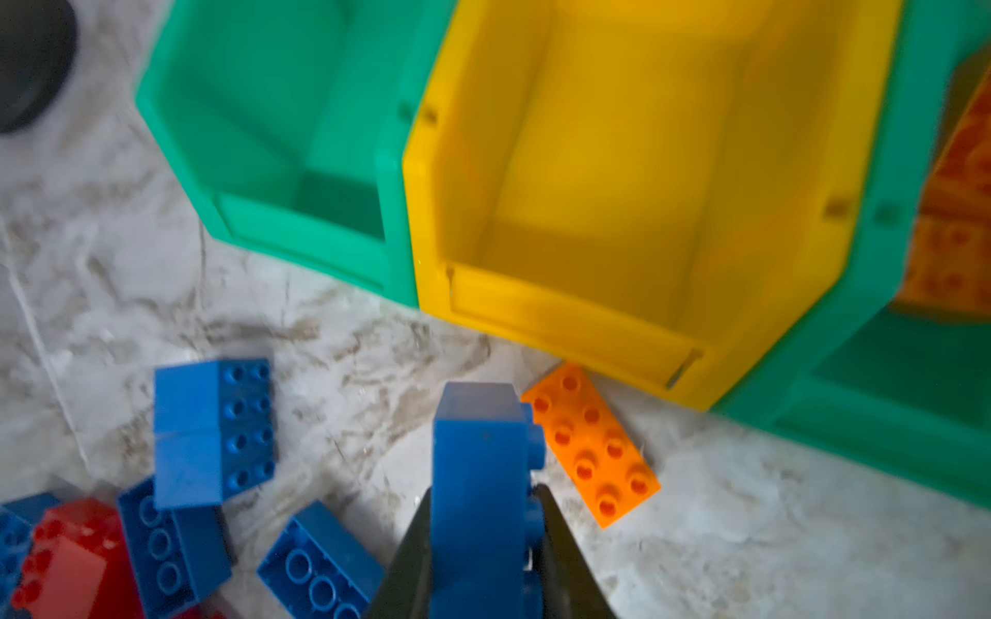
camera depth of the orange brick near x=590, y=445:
157 mm
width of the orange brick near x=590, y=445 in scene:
32 mm
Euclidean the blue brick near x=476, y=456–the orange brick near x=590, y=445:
104 mm
